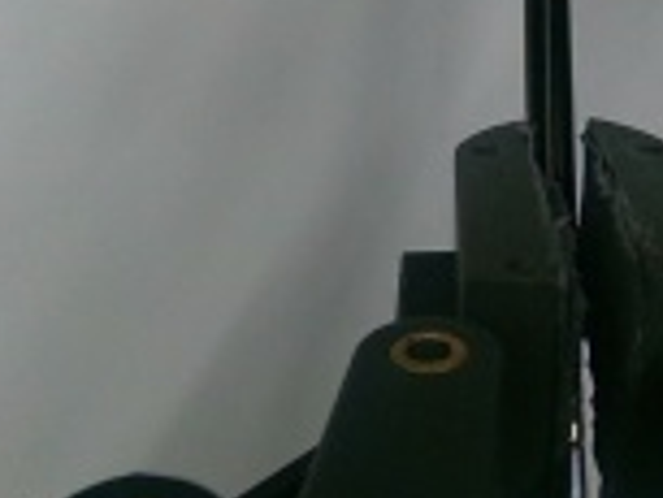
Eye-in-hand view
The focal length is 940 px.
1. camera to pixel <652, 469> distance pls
3.1in
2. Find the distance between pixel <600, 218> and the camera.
3.5in
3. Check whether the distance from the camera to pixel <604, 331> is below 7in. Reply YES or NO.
YES
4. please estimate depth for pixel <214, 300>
6.6in
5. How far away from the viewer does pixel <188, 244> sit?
6.7in
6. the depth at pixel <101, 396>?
6.5in
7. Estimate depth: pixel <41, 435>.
6.5in
